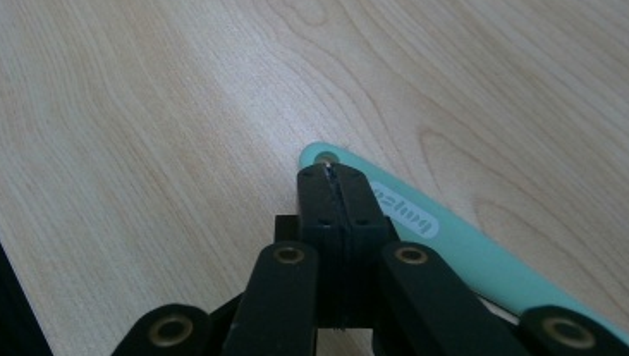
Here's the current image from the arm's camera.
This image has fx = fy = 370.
**dist the teal-handled spatula near (x=449, y=243) to point (x=267, y=131)?
1. 137 mm
2. 32 mm
3. 66 mm
4. 284 mm**
3

**the depth at point (x=492, y=212)?
1. 121 mm
2. 345 mm
3. 204 mm**
1

**what depth is the teal-handled spatula near (x=449, y=243) at
1. 95 mm
2. 60 mm**
1

**Could you estimate how far point (x=145, y=45) is from the camera?
1. 132 mm
2. 253 mm**
1

**So which is further, point (x=45, y=277) or point (x=420, y=45)?
1. point (x=420, y=45)
2. point (x=45, y=277)**
1

**Could you estimate how far point (x=267, y=131) is from the camera?
1. 208 mm
2. 126 mm
3. 76 mm**
2

